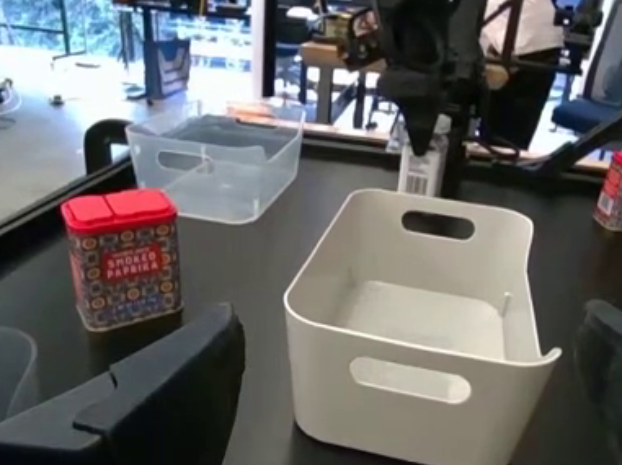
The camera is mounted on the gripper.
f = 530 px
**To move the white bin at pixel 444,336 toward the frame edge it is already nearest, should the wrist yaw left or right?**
left

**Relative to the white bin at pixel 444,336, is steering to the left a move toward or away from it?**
away from

